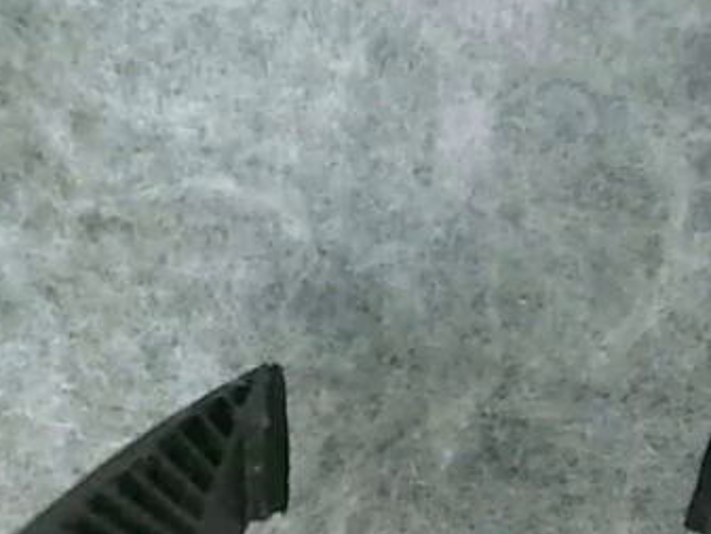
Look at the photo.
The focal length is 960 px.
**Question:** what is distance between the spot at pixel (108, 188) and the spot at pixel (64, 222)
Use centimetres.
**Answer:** Approximately 0.8cm.

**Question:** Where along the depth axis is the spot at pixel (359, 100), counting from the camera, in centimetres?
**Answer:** Approximately 14.2cm.

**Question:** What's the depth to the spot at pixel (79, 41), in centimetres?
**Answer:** Approximately 13.7cm.

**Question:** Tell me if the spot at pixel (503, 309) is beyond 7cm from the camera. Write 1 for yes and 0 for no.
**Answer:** 1

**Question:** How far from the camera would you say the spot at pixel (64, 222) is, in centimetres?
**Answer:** Approximately 13.9cm.

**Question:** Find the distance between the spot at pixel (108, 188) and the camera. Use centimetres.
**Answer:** Approximately 13.9cm.

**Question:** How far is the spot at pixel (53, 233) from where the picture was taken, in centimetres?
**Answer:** Approximately 13.9cm.

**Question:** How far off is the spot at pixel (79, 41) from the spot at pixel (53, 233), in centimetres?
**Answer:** Approximately 2.8cm.

